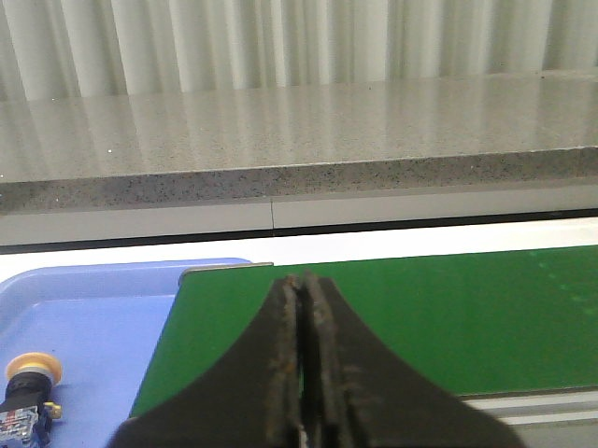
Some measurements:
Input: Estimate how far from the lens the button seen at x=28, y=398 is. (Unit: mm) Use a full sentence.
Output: The button seen at x=28, y=398 sits 309 millimetres from the camera.
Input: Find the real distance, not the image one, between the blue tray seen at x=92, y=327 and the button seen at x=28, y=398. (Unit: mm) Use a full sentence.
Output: The straight-line distance between the blue tray seen at x=92, y=327 and the button seen at x=28, y=398 is 110 millimetres.
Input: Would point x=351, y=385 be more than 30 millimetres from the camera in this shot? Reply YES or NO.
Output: YES
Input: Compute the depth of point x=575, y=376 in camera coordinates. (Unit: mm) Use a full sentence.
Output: As far as I can tell, point x=575, y=376 is 254 millimetres from the camera.
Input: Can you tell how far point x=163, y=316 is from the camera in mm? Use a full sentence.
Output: Point x=163, y=316 sits 424 millimetres from the camera.
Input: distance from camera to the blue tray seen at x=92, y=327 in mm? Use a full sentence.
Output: The camera sees the blue tray seen at x=92, y=327 at a depth of 417 millimetres.
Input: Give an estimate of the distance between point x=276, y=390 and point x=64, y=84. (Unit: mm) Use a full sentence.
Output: Going straight from point x=276, y=390 to point x=64, y=84 covers 1106 millimetres.
